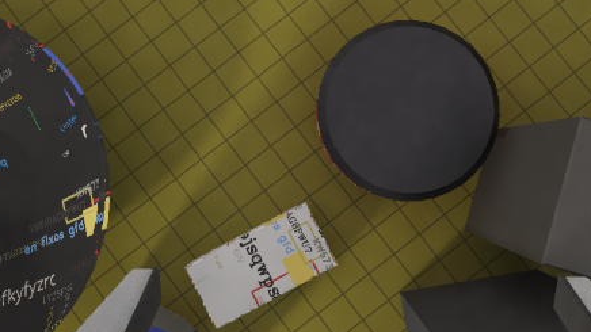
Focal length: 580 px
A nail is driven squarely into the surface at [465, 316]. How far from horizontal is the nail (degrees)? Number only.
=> 0
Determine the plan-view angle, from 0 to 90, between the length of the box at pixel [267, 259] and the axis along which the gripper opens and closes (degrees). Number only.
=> 28
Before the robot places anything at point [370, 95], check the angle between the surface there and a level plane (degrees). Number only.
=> 0
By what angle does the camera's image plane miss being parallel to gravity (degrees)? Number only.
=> 89
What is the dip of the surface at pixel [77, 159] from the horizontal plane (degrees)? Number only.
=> 38
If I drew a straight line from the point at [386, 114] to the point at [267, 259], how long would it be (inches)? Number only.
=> 3.6
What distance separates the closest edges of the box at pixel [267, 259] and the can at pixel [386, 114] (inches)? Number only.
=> 0.9
